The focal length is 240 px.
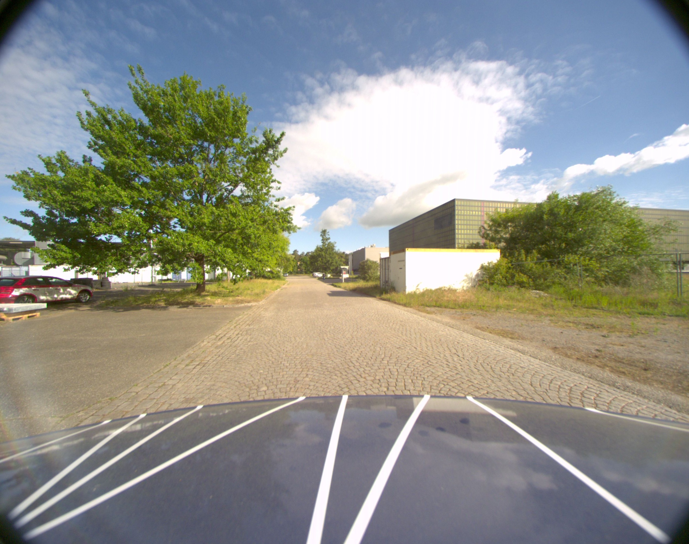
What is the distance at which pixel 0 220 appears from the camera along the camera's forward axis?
8.62 meters

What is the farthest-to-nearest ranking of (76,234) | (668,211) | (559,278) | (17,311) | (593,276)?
(668,211), (593,276), (559,278), (76,234), (17,311)

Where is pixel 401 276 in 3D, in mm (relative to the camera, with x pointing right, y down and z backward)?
(3292, 111, -14358)

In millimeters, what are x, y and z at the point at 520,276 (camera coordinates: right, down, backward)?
(9391, 99, -12975)

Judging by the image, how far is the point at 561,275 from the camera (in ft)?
44.4

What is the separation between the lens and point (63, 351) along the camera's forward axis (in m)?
5.20

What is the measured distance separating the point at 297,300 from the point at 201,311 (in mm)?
5297

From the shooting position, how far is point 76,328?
7.35m

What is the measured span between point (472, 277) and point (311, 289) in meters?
15.1

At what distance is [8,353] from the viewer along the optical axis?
5.02m

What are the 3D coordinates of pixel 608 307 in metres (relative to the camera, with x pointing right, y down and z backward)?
(10.39, 1.28, -9.56)

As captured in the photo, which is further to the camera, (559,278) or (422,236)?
(422,236)

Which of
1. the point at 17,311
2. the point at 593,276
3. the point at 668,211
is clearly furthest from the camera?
the point at 668,211

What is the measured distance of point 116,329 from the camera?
7186mm

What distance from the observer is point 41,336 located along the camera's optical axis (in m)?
6.46

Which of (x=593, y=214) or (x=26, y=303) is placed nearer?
(x=26, y=303)

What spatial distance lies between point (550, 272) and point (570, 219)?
3.91 metres

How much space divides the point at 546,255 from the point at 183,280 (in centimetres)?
4929

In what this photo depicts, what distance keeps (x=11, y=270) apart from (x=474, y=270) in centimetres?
6292

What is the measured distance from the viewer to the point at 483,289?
43.3ft

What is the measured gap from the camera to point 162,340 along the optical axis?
6072mm

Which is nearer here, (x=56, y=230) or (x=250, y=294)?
(x=56, y=230)

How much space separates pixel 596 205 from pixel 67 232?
26284 millimetres
